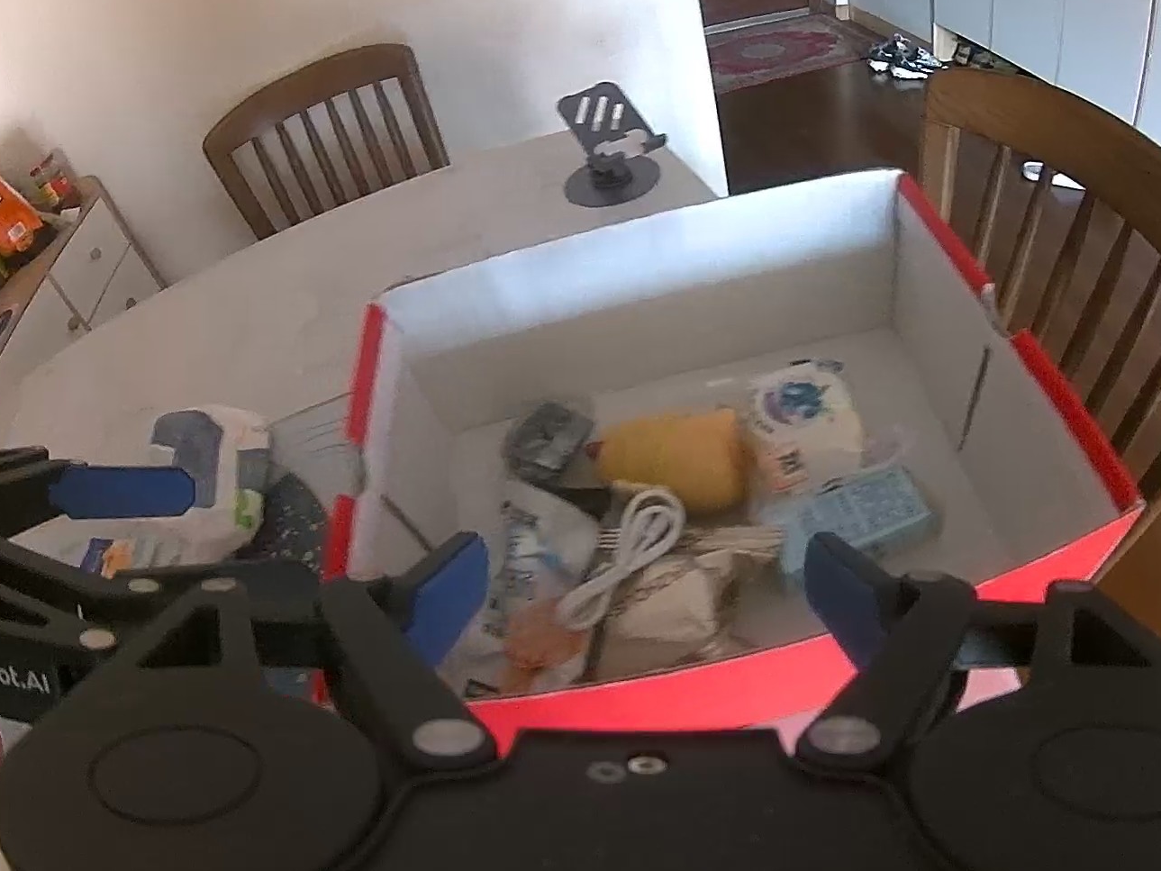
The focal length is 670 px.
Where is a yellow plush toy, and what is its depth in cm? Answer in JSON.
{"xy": [696, 457], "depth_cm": 29.4}
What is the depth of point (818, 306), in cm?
36.8
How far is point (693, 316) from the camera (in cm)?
36.1
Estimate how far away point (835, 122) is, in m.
2.062
